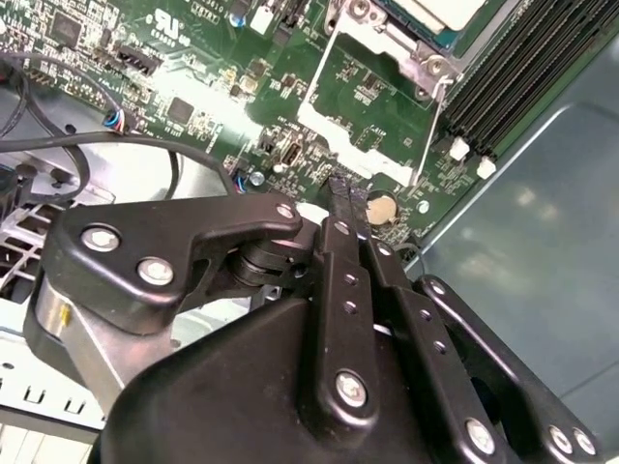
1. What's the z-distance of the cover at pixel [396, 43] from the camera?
The z-distance from the camera to the cover at pixel [396, 43] is 17.6 centimetres.
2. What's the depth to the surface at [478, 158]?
The surface at [478, 158] has a depth from the camera of 19.9 centimetres.
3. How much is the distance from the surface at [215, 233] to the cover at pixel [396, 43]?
The segment joining the surface at [215, 233] and the cover at pixel [396, 43] has a length of 13.7 centimetres.
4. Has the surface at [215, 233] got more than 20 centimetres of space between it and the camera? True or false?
false
